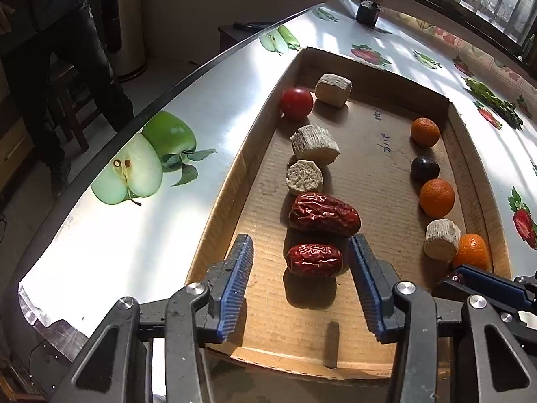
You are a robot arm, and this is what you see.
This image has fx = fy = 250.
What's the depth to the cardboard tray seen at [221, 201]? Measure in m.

0.125

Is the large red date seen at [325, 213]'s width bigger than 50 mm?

no

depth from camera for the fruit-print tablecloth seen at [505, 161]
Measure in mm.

291

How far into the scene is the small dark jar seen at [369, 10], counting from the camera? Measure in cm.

51.6

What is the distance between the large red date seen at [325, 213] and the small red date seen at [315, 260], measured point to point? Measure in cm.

2.8

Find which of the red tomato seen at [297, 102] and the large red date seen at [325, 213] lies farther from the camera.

red tomato

